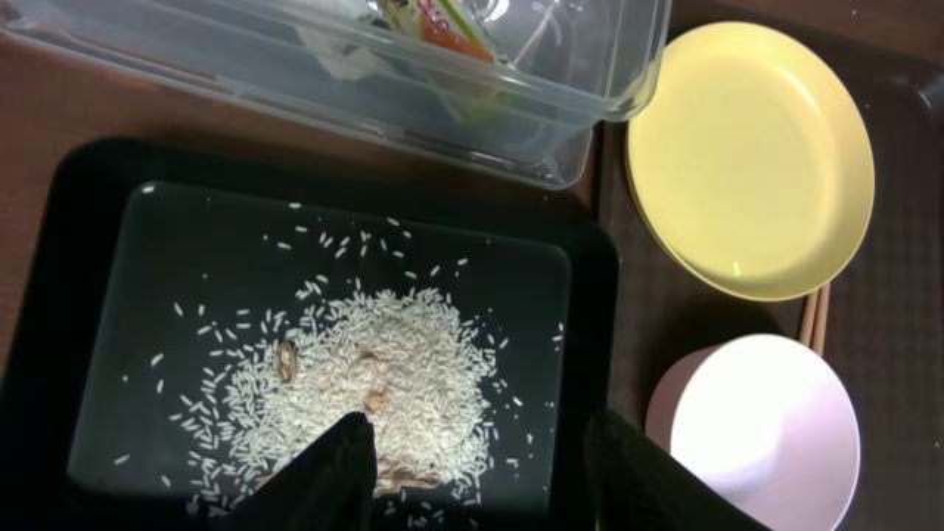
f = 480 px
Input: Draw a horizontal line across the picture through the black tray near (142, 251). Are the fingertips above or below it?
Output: below
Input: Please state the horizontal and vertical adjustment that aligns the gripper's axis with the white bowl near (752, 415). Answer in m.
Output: 0.177 to the right; 0.145 down
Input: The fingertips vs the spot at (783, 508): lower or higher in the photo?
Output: higher
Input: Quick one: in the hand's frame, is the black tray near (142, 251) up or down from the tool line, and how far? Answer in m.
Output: 0.029 down
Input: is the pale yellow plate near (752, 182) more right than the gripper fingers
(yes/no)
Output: yes
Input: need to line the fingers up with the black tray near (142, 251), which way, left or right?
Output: left
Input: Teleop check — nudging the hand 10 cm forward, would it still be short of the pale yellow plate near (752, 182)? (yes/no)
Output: yes
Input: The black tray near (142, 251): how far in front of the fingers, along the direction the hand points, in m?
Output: 0.152
